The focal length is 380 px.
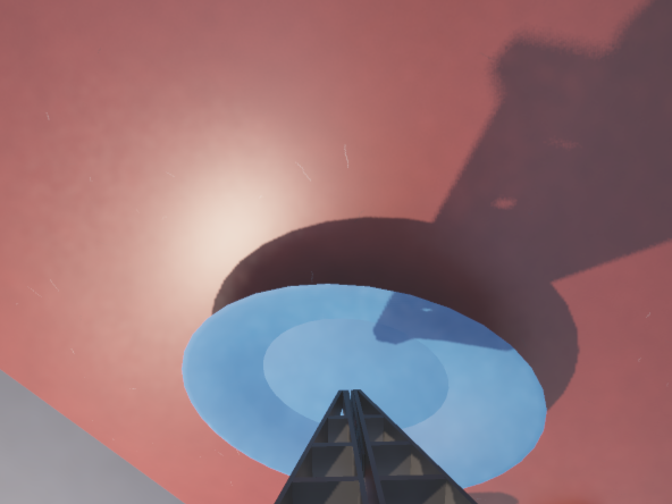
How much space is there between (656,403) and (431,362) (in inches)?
4.12

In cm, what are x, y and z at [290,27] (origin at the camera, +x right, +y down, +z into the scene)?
(-1.4, -6.7, 10.8)

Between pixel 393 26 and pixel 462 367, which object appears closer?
pixel 393 26

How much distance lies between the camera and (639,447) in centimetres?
21.5

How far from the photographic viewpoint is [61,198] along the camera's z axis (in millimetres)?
157

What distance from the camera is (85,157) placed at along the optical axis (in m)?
0.143

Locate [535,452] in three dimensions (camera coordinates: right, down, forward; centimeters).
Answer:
(11.1, 11.2, 23.1)

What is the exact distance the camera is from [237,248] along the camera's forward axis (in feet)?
0.534

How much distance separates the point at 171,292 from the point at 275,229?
7.1 cm

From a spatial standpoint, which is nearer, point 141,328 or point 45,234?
point 45,234

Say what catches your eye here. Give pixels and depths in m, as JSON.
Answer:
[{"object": "plate", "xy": [376, 349], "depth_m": 0.187}]

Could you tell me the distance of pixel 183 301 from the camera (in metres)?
0.188

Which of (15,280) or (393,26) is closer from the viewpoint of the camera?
(393,26)

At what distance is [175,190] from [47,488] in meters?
0.586

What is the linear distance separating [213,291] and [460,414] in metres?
0.139

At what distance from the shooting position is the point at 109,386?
0.249 meters

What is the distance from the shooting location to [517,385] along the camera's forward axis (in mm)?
167

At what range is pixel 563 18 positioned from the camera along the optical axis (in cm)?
10.2
